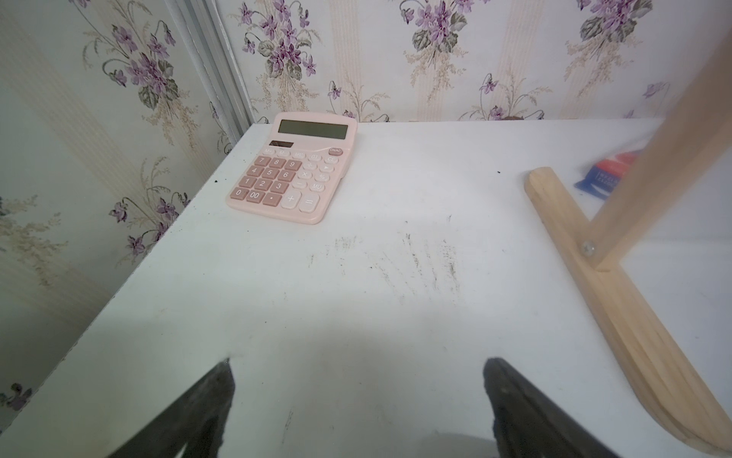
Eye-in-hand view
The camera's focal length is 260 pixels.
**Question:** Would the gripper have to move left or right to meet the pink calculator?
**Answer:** Left

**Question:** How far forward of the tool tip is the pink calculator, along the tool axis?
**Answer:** 21.0 centimetres

